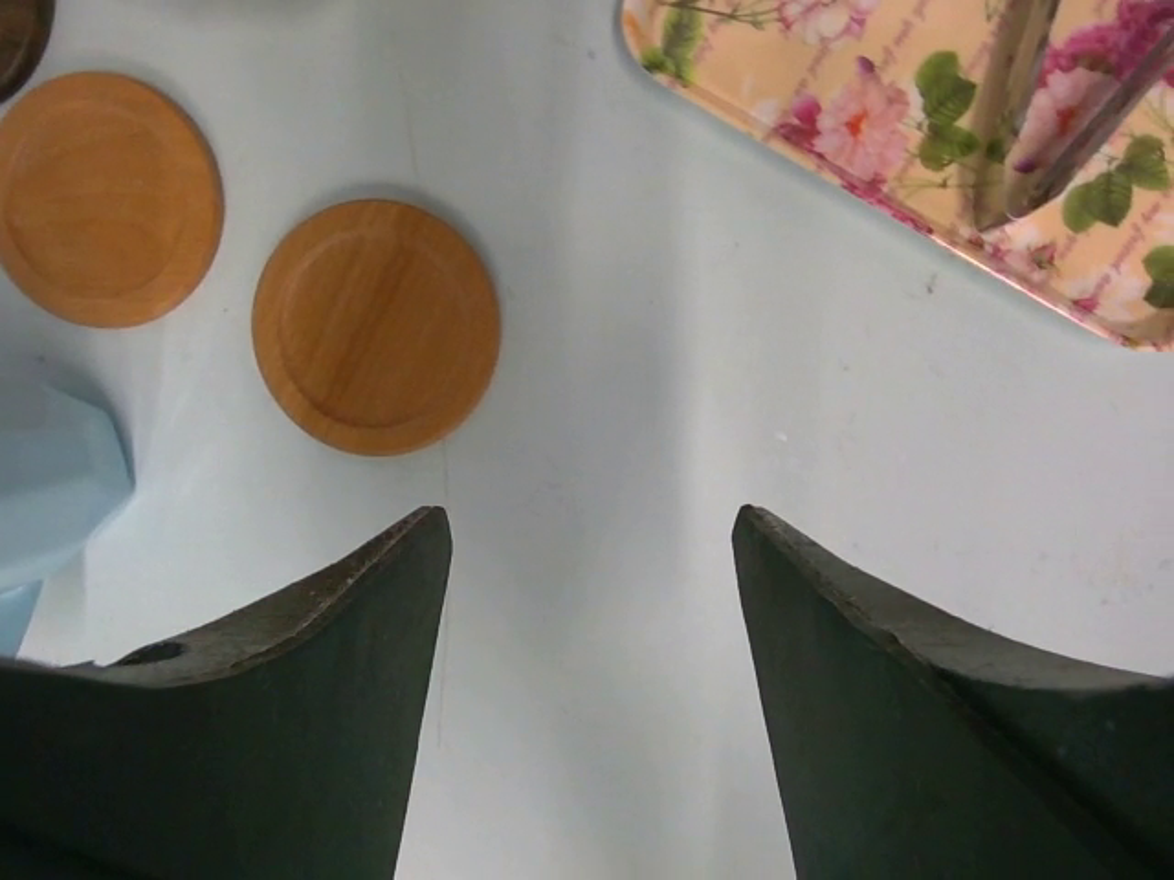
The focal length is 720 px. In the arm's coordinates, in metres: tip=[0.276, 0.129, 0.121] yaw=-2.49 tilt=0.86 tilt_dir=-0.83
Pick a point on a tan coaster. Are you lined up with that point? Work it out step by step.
Tan coaster: at (376, 321)
Going straight down, the gripper lands at: (625, 481)
Offset right in the image: about -0.086 m
Offset up in the image: about 0.057 m
Image right, in the arm's axes = (cos(yaw), sin(yaw)) = (cos(-2.49), sin(-2.49)) = (-0.795, -0.606)
Image up, in the arm's axes = (-sin(yaw), cos(yaw)) = (0.606, -0.795)
Move = offset right * image right + offset up * image up = -0.086 * (-0.795, -0.606) + 0.057 * (0.606, -0.795) = (0.103, 0.007) m
Goal = tip + move = (0.276, 0.129) + (0.103, 0.007) = (0.379, 0.136) m
Distance to move = sqrt(0.103^2 + 0.007^2) = 0.103 m
Lined up (within 0.02 m)? 0.103 >= 0.02, so no
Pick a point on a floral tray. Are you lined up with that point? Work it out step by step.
Floral tray: at (857, 87)
Going straight down, the gripper lands at: (625, 481)
Offset right in the image: about 0.077 m
Offset up in the image: about 0.130 m
Image right, in the arm's axes = (cos(yaw), sin(yaw)) = (cos(-2.49), sin(-2.49)) = (-0.795, -0.606)
Image up, in the arm's axes = (-sin(yaw), cos(yaw)) = (0.606, -0.795)
Move = offset right * image right + offset up * image up = 0.077 * (-0.795, -0.606) + 0.130 * (0.606, -0.795) = (0.018, -0.150) m
Goal = tip + move = (0.276, 0.129) + (0.018, -0.150) = (0.294, -0.021) m
Distance to move = sqrt(0.018^2 + (-0.150)^2) = 0.151 m
Lined up (within 0.02 m)? 0.151 >= 0.02, so no
